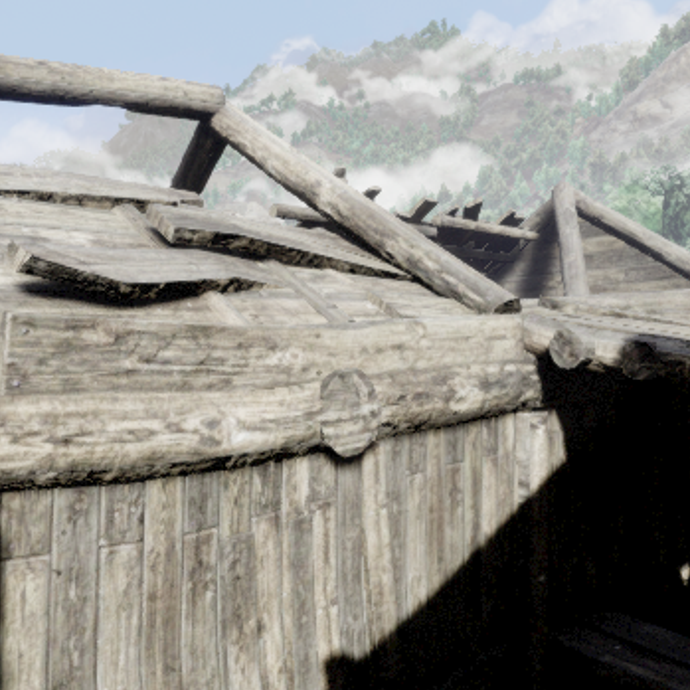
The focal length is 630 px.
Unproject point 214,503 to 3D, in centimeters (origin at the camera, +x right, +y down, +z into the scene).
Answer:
(-76, 92, 354)

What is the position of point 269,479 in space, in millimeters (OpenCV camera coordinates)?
(-475, 843, 3833)

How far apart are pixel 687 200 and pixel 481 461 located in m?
32.7

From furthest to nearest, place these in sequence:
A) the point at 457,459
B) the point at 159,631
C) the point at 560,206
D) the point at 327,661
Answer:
the point at 560,206 > the point at 457,459 > the point at 327,661 > the point at 159,631

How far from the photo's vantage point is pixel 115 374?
3.18 metres

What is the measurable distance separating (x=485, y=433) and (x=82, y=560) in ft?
11.4

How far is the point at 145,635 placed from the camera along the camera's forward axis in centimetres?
318

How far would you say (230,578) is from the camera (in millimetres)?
3498

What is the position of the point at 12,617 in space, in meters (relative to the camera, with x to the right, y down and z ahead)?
(-1.57, 1.29, 2.75)

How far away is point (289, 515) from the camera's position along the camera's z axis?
3.92 m

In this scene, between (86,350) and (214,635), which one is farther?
(214,635)

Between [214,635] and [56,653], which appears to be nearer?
[56,653]

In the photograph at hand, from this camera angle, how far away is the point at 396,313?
5038 millimetres

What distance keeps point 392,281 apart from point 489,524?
92.8 inches

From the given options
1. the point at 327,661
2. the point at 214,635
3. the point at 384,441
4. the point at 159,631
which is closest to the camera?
the point at 159,631

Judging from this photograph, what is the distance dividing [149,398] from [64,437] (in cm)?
51

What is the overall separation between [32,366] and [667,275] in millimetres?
13489

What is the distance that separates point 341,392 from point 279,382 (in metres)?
0.45

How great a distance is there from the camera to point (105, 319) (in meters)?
3.18

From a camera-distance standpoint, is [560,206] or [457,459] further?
[560,206]

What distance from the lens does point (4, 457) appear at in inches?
106

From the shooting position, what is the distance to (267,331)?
3884 millimetres

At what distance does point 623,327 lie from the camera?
18.9ft
